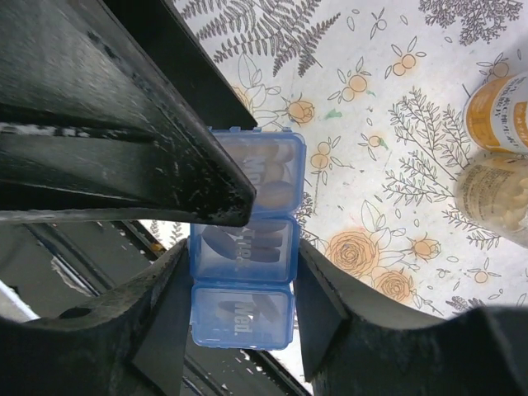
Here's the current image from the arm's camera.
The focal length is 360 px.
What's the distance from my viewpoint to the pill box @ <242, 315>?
12.8 centimetres
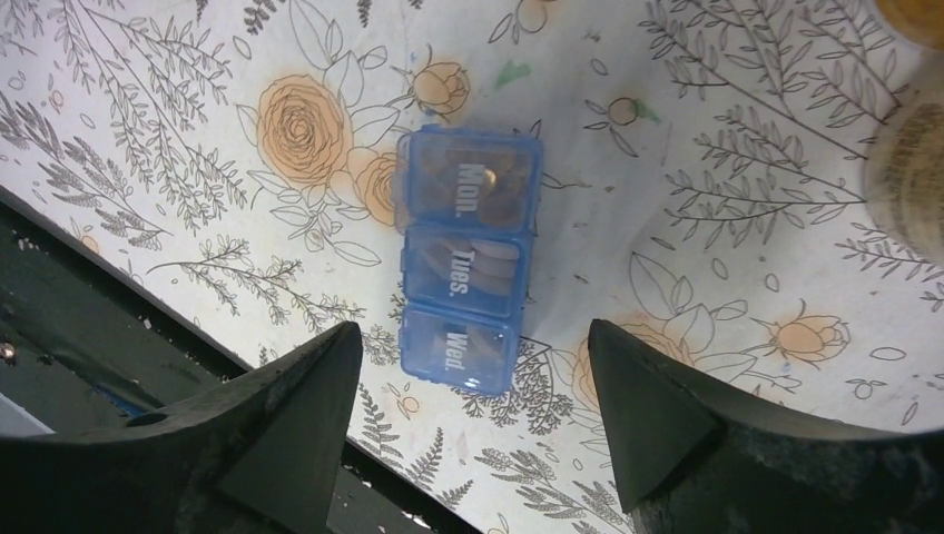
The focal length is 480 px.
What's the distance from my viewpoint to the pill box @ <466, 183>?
14.1 centimetres
